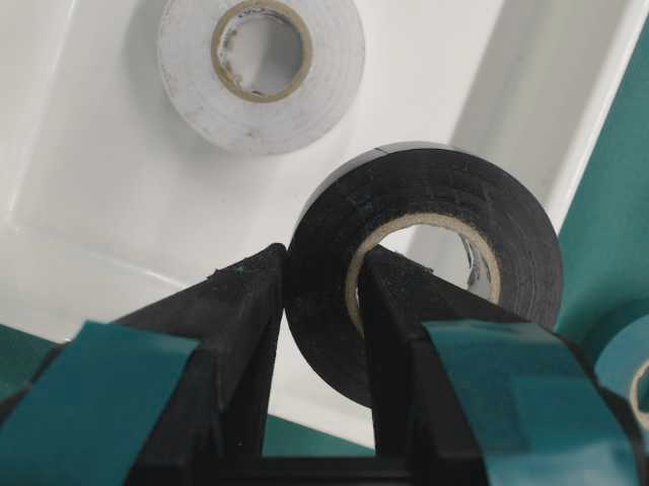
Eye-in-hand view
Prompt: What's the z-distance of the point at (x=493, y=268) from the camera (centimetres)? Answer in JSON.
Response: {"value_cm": 14.5}

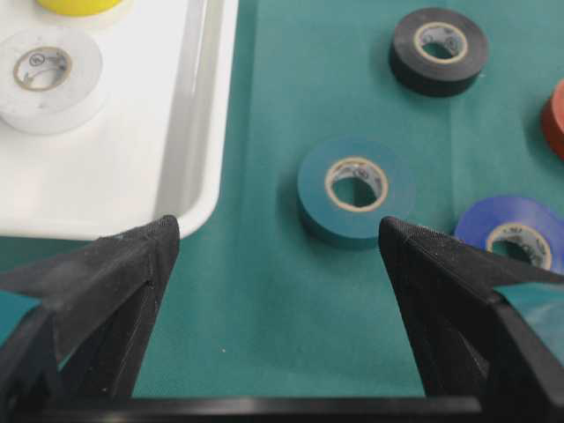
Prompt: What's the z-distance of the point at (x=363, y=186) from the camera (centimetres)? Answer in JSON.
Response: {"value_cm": 35.1}

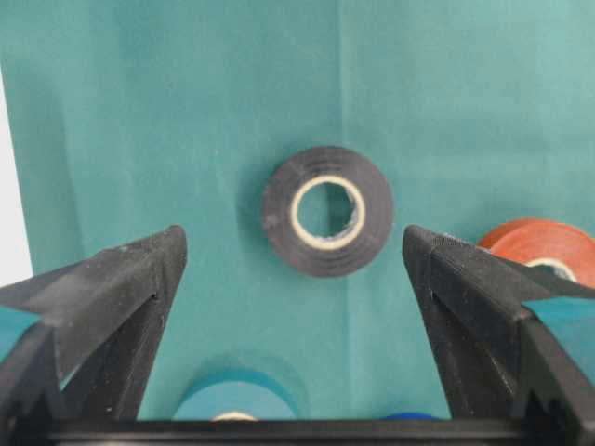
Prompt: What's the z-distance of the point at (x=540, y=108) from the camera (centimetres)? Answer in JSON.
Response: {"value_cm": 31.4}

